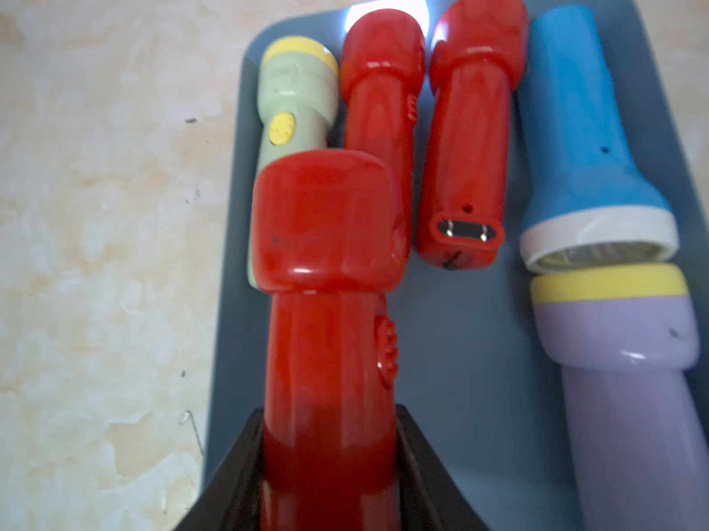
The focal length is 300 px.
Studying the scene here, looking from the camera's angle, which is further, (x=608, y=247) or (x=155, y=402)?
(x=155, y=402)

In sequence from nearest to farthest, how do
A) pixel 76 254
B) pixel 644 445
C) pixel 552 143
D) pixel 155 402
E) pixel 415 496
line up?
pixel 415 496
pixel 644 445
pixel 552 143
pixel 155 402
pixel 76 254

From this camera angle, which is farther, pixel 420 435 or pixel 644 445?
pixel 644 445

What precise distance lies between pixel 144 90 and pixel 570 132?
0.925 ft

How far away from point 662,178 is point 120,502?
294 millimetres

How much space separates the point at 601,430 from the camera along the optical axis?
115 mm

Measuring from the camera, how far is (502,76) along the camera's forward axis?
0.146 meters

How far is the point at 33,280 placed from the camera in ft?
0.621

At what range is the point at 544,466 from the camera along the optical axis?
0.465 feet

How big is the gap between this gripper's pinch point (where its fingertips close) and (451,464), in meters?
0.081

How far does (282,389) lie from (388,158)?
0.351 ft

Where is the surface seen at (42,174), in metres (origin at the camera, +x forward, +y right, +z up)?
(0.210, -0.243, 0.066)

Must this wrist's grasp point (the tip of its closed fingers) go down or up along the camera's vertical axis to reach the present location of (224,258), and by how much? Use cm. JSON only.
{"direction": "up", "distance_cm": 5.1}

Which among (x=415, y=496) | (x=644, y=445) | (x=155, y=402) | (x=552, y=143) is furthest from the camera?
(x=155, y=402)

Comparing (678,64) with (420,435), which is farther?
(678,64)

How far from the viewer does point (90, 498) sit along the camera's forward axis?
0.510 ft

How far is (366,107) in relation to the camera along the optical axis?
5.70 inches

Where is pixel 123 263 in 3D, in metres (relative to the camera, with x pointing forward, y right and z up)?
(0.186, -0.153, 0.002)

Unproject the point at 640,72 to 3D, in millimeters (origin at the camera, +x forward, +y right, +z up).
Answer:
(141, 127, 80)

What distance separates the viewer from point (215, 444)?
0.122 m

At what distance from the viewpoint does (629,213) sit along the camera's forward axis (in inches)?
4.55

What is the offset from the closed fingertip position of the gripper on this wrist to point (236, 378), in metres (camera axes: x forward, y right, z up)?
(0.038, -0.047, 0.000)

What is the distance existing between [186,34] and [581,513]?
1.219 feet

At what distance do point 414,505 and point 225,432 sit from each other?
89 mm

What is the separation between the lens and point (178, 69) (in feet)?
0.722

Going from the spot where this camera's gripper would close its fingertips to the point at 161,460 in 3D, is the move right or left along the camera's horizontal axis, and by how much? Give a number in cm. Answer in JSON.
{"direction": "left", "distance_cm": 9.8}

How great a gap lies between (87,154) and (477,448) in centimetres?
31.2
